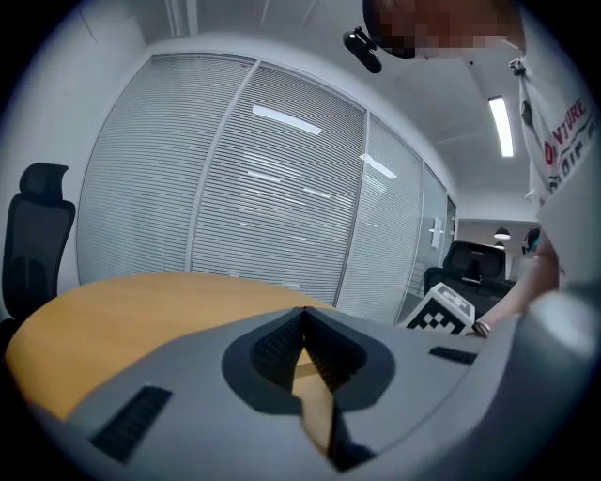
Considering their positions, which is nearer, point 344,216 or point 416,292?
point 344,216

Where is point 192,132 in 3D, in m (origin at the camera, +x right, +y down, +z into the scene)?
(-0.598, -0.595, 0.558)

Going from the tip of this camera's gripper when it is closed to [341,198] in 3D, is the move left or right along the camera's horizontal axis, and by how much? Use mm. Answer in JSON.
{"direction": "right", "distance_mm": 273}

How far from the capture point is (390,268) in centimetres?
123.6

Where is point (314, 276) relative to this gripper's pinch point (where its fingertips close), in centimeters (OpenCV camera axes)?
(8.1, 19.4, 82.9)

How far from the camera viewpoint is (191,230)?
62.8cm

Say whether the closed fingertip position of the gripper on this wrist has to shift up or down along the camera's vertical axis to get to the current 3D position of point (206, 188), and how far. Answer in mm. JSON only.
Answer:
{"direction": "up", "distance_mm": 326}

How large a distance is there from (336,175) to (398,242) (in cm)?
92.2

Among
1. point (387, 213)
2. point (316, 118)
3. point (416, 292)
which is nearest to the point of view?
point (316, 118)

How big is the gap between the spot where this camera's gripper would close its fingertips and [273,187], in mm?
769

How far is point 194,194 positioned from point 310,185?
0.66 m

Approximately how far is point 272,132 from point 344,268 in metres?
1.02

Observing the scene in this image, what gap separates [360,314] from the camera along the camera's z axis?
116.3cm

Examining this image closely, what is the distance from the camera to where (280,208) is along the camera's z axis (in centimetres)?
80.2

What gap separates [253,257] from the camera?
777 mm

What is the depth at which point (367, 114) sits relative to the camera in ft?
3.08

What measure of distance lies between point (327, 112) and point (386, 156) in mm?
662

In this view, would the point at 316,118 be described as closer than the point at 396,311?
Yes

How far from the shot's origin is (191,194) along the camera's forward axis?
2.008 ft

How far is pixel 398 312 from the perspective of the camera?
4.741 feet

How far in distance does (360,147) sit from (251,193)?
3.001 ft

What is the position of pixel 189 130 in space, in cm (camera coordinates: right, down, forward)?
(-62.2, -61.5, 54.5)

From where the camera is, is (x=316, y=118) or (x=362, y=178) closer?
(x=316, y=118)

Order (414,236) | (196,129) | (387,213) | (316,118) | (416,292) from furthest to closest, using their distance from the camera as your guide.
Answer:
(416,292), (414,236), (387,213), (316,118), (196,129)

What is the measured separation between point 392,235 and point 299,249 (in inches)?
36.22

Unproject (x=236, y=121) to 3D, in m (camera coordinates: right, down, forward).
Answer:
(-0.374, -0.686, 0.635)

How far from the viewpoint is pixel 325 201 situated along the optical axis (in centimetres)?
90.2
